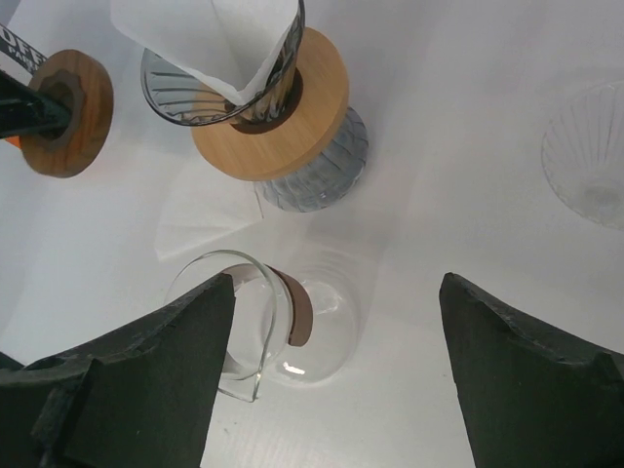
- Project the fingertip-to-white paper coffee filter vector onto the approach axis: how long is it, in m? Leave out the unit.
= 0.186
- Which way is the white paper coffee filter, left or right of the gripper jaws?
= left
